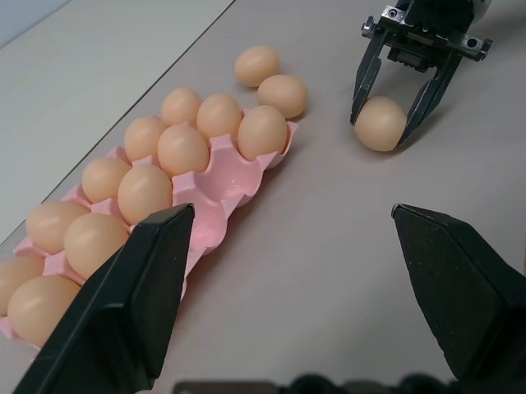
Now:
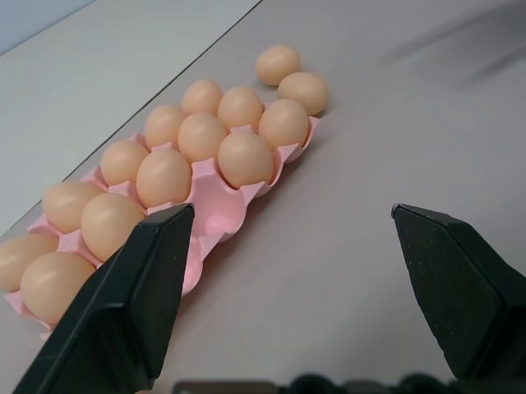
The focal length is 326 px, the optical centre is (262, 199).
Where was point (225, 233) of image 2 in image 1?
[207, 248]
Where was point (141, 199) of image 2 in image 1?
[124, 216]
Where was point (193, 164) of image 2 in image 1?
[173, 178]
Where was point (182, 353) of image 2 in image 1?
[172, 367]
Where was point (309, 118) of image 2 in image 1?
[288, 124]
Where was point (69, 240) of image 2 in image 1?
[55, 262]
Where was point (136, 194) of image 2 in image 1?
[119, 211]
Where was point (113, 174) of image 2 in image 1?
[95, 190]
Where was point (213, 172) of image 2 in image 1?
[193, 186]
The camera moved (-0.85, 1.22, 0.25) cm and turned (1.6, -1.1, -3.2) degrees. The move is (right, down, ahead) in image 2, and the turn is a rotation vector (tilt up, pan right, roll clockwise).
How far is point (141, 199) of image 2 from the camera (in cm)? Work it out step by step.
Match in image 1: (124, 216)
Lens distortion: small
Corrected for the turn = (124, 216) rotated by (-1.6, 1.1, 3.2) degrees = (130, 217)
Parallax in y = 217 - 199 = 18 px
Pixels from centre = 217 - 199 = 18 px
Depth = (focal length · move down - pixels from centre · move ahead) / parallax = (326 · 1.22 - 18 · 0.25) / 18 = (397.72 - 4.5) / 18 = 393.22 / 18 = 21.8 cm
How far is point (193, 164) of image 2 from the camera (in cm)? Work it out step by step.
Match in image 1: (173, 178)
Lens distortion: small
Corrected for the turn = (173, 178) rotated by (-1.6, 1.1, 3.2) degrees = (181, 182)
Parallax in y = 182 - 164 = 18 px
Pixels from centre = 182 - 199 = -17 px
Depth = (focal length · move down - pixels from centre · move ahead) / parallax = (326 · 1.22 - (-17) · 0.25) / 18 = (397.72 - (-4.25)) / 18 = 401.97 / 18 = 22.3 cm
